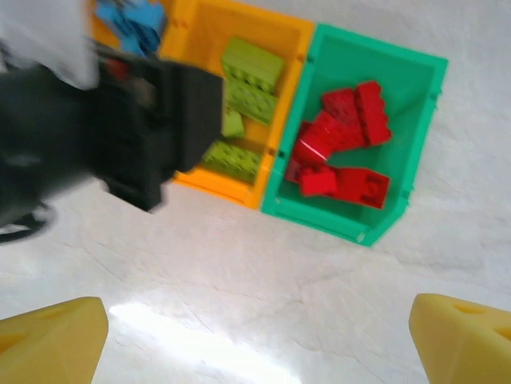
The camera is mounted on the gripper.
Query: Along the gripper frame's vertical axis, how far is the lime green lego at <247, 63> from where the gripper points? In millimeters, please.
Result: The gripper's vertical error to the lime green lego at <247, 63>, expressed in its own frame, is 49 millimeters up.
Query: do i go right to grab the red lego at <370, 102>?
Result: yes
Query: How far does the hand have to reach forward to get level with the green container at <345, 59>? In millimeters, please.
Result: Approximately 257 millimeters.
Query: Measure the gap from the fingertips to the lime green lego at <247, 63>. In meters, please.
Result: roughly 0.290 meters
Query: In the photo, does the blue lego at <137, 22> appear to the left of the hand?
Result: yes
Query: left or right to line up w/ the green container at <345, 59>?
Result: Right, as far as I can tell.
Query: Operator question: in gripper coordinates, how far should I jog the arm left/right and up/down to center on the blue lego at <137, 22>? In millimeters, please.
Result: The in-plane displacement from the gripper axis to the blue lego at <137, 22> amounts to 110 millimeters to the left and 87 millimeters up.
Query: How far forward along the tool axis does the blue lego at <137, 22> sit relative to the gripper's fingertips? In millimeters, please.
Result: Something like 265 millimeters.
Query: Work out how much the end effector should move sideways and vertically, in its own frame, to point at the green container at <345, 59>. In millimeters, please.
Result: The gripper should go 87 millimeters to the right and 55 millimeters up.
